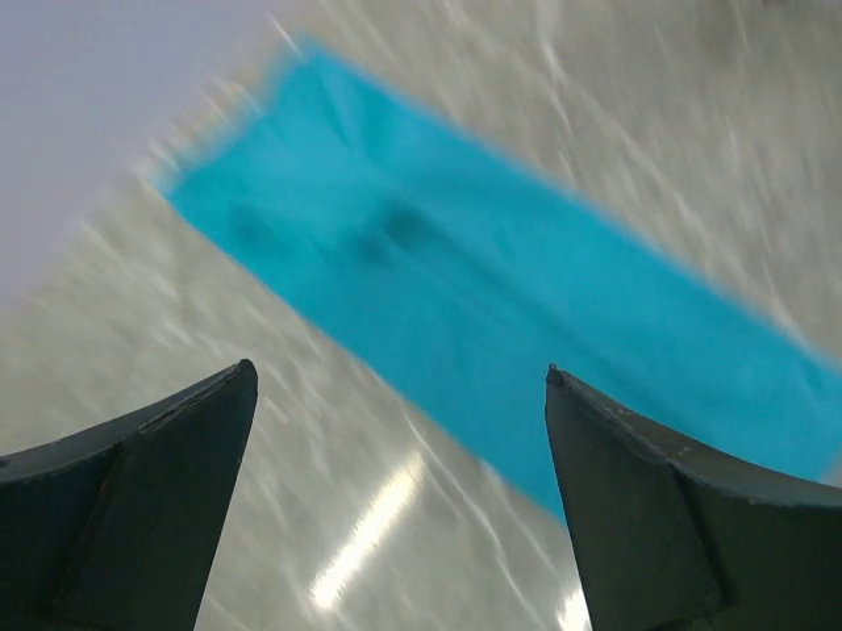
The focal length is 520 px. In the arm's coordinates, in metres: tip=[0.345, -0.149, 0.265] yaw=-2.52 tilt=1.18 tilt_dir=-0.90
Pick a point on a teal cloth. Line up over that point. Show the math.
Teal cloth: at (463, 275)
Where the gripper would land: (454, 442)
Gap right in the image ~ 0.009 m
Gap up in the image ~ 0.136 m
Image right, in the arm's axes = (cos(yaw), sin(yaw)) = (cos(-2.52), sin(-2.52)) = (-0.813, -0.582)
Image up, in the arm's axes = (-sin(yaw), cos(yaw)) = (0.582, -0.813)
Move = gap right * image right + gap up * image up = 0.009 * (-0.813, -0.582) + 0.136 * (0.582, -0.813) = (0.072, -0.116) m
Goal = tip + move = (0.345, -0.149) + (0.072, -0.116) = (0.417, -0.265) m
Length of the move = sqrt(0.072**2 + (-0.116)**2) = 0.137 m
Lined up before the move (within 0.02 m)? 0.137 >= 0.02, so no
